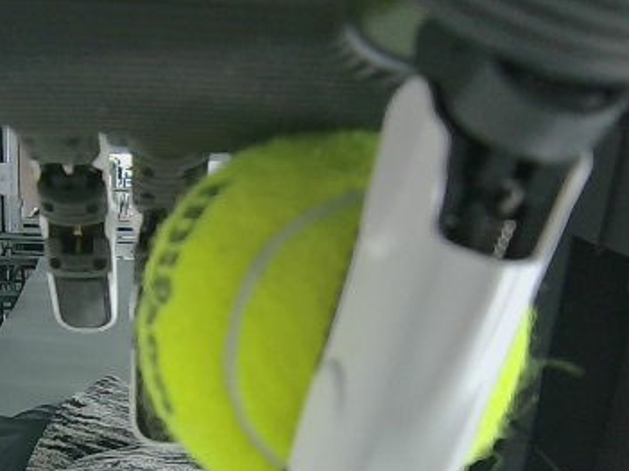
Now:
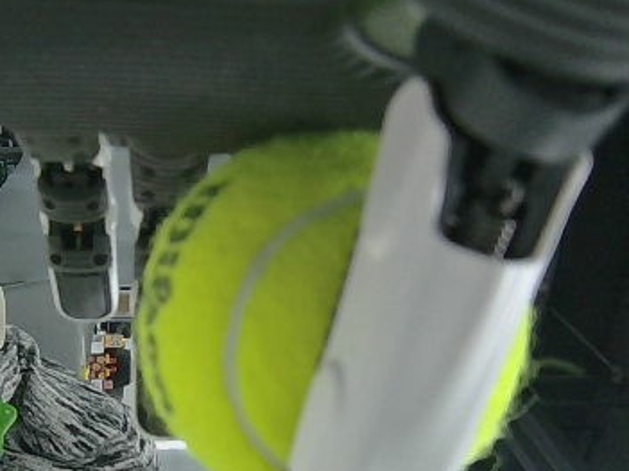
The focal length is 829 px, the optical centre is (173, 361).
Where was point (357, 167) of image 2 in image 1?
moved
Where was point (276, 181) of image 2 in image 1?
moved
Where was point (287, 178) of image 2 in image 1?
moved
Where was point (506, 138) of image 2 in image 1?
on the gripper
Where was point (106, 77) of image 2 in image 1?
on the gripper
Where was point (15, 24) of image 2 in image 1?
on the gripper
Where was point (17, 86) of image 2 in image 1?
on the gripper
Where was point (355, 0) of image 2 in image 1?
on the gripper
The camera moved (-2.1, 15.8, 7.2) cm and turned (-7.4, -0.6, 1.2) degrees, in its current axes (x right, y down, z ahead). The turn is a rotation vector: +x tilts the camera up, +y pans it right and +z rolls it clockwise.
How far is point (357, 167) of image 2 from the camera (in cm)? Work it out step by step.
Match in image 1: it moved, so can't triangulate
Estimated depth ~ 10.0 cm
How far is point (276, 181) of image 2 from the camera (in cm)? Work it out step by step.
Match in image 1: it moved, so can't triangulate
Estimated depth ~ 10.0 cm
